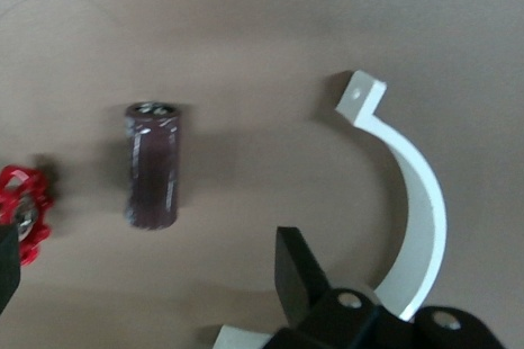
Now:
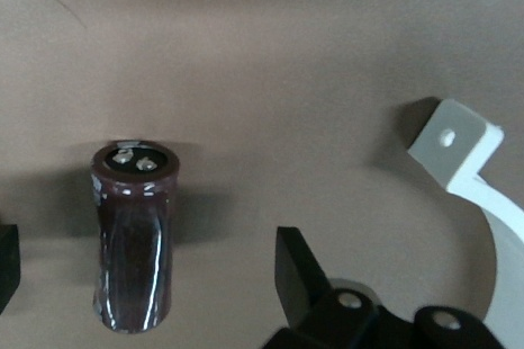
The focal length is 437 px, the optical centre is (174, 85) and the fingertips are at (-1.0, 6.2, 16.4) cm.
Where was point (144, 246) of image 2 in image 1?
[160, 164]
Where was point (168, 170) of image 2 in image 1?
[175, 114]
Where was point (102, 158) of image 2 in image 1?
[131, 109]
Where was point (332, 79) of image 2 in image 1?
[284, 63]
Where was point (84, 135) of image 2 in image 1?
[119, 99]
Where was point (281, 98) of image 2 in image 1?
[251, 76]
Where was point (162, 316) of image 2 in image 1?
[173, 219]
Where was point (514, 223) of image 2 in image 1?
[401, 148]
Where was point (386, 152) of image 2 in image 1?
[322, 110]
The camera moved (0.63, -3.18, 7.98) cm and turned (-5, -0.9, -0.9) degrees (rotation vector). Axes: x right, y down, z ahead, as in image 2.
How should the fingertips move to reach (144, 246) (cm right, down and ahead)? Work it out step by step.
Match in image 1: (160, 164)
Lens distortion: small
With the camera's turn undone = (160, 164) rotated by (5, 0.9, 0.9) degrees = (166, 125)
Parallax in y = 125 - 246 = -121 px
Pixels from centre = 125 - 85 = 40 px
Depth = (focal length × move down - pixels from centre × move ahead) / parallax = (437 × (-3.18) - 40 × 7.98) / (-121) = (-1389.66 - 319.2) / (-121) = -1708.86 / (-121) = 14.1 cm
Right of the camera = (x - centre x) × depth / focal length = (144 - 174) × 14.1 / 437 = -1.0 cm
Down from the camera = (y - centre y) × depth / focal length = (246 - 85) × 14.1 / 437 = 5.2 cm
Offset = (right, down, depth) - fingertips = (-1.0, 5.2, 14.1) - (-1.0, 6.2, 16.4) = (0.0, -1.0, -2.3) cm
Between the fingers? maybe
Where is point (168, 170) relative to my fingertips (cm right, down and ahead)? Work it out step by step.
Match in image 1: (175, 114)
Lens distortion: small
With the camera's turn undone = (175, 114) rotated by (5, 0.9, 0.9) degrees = (182, 76)
Parallax in y = 76 - 170 = -94 px
Pixels from centre = 76 - 85 = -9 px
Depth = (focal length × move down - pixels from centre × move ahead) / parallax = (437 × (-3.18) - (-9) × 7.98) / (-94) = (-1389.66 - (-71.82)) / (-94) = -1317.84 / (-94) = 14.0 cm
Right of the camera = (x - centre x) × depth / focal length = (168 - 174) × 14.0 / 437 = -0.2 cm
Down from the camera = (y - centre y) × depth / focal length = (170 - 85) × 14.0 / 437 = 2.7 cm
Offset = (right, down, depth) - fingertips = (-0.2, 2.7, 14.0) - (-1.0, 6.2, 16.4) = (0.8, -3.5, -2.4) cm
Between the fingers? no
